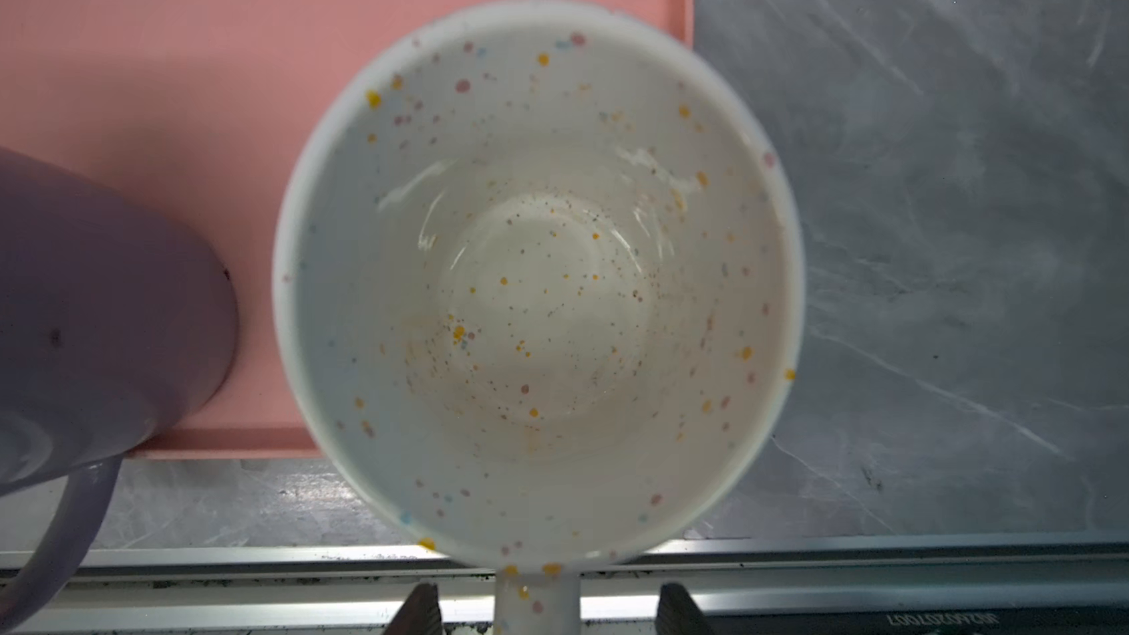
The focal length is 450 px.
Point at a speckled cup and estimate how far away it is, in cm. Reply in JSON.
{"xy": [538, 252], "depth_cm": 16.1}
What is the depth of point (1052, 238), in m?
0.173
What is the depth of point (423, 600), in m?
0.087
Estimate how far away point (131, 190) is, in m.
0.164
